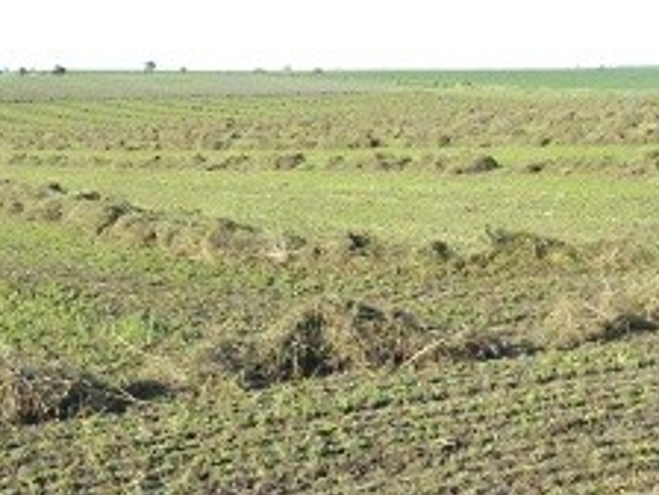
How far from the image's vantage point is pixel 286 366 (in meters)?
15.6

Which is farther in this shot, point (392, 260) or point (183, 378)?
point (392, 260)

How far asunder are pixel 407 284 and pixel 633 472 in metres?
12.1

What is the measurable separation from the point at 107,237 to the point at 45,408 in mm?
17191

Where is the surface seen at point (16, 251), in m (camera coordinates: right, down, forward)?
(-6.91, 0.10, 29.07)

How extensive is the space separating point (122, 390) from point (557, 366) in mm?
4901

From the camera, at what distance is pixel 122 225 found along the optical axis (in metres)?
30.3

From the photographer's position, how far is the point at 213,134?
77.0m

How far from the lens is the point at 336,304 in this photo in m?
16.1

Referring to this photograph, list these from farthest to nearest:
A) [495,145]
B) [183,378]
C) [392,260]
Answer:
[495,145]
[392,260]
[183,378]

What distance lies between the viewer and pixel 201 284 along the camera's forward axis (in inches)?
931

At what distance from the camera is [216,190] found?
45738 mm

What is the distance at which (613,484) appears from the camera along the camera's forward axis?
10.8 m

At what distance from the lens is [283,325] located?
51.8 feet

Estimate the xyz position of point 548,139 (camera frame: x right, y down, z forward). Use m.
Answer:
(9.48, -4.65, 57.57)

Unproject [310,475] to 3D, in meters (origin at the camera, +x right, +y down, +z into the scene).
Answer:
(-0.17, 1.98, 11.47)

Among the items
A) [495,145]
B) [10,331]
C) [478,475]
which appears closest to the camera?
[478,475]

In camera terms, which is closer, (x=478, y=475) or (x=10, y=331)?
(x=478, y=475)

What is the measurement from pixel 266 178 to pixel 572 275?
92.3ft

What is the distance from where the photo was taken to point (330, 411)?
1352 centimetres

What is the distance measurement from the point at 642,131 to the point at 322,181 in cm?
1632

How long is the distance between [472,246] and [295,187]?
19843mm
